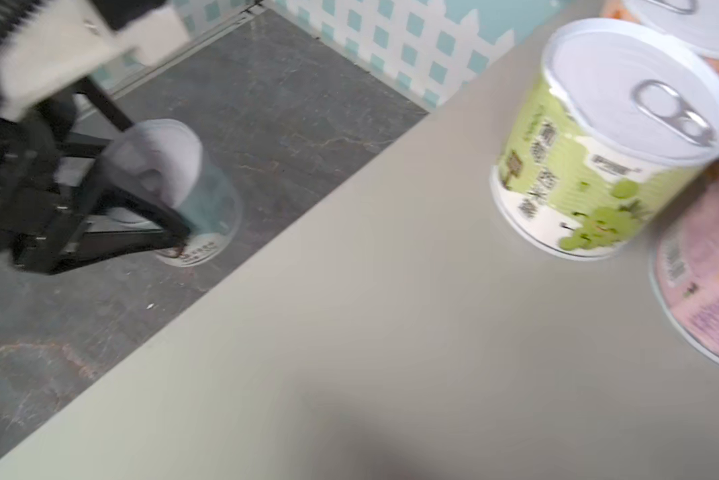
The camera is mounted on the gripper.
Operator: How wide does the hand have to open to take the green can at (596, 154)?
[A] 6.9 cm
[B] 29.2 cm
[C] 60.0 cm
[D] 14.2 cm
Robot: [A]
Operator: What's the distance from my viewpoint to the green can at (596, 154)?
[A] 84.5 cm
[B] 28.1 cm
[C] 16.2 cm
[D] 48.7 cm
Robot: [C]
